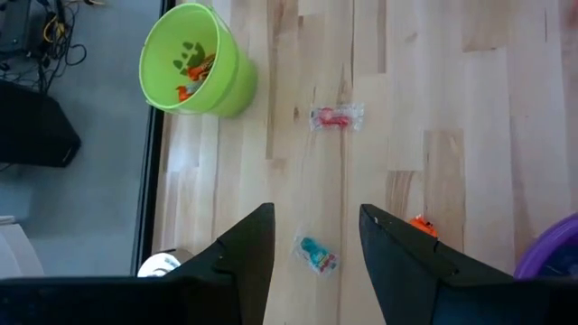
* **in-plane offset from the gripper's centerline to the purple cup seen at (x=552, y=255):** right by 6.3 inches / down by 2.5 inches
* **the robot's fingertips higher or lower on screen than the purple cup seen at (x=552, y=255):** higher
